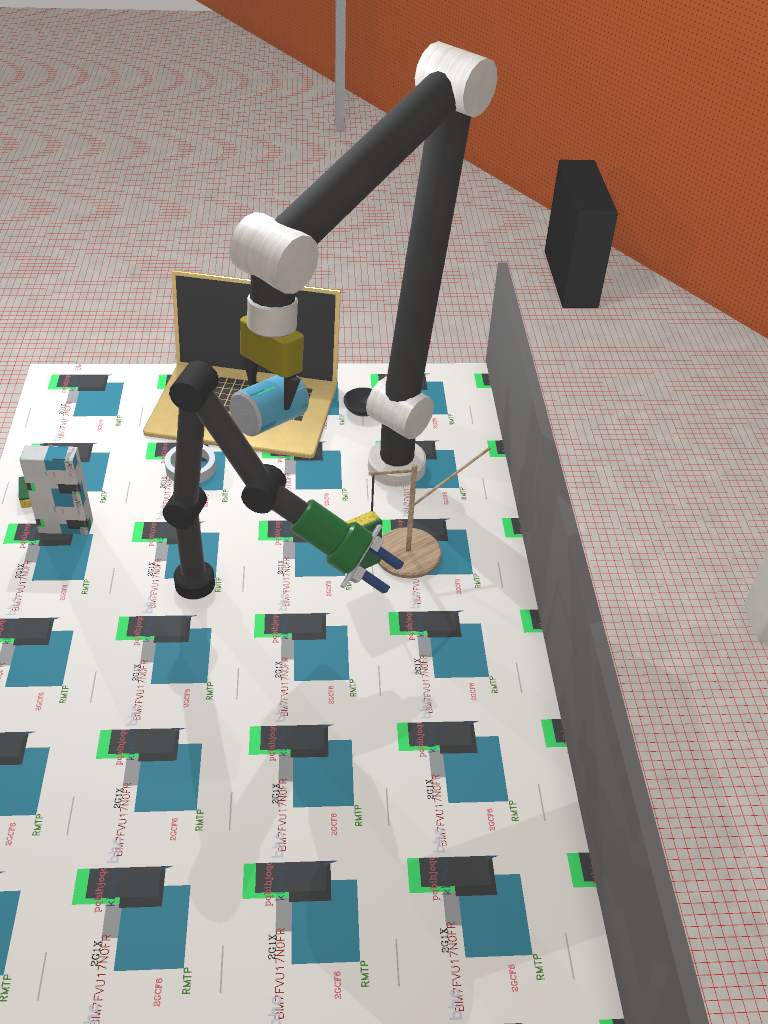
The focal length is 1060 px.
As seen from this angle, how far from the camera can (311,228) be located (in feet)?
4.985

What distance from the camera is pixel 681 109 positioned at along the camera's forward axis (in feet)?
11.935

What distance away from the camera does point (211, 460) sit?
2.077 metres

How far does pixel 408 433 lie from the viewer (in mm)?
1983

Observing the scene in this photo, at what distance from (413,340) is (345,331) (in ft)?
5.967

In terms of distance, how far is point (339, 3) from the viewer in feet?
14.588

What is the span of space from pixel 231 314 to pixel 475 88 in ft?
2.631

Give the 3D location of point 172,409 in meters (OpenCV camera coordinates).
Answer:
(-0.442, -0.214, 2.207)

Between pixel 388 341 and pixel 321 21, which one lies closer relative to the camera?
pixel 388 341

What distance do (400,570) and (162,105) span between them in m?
3.816

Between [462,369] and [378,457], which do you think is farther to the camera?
[462,369]

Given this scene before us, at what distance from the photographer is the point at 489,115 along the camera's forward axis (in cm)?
442.3

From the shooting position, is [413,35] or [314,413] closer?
[314,413]

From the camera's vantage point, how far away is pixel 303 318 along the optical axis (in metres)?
2.209

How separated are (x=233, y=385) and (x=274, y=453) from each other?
23.3 cm

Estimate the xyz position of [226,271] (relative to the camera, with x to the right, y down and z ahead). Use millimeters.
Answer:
(-585, -893, 3920)

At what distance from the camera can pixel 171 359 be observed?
3510 millimetres
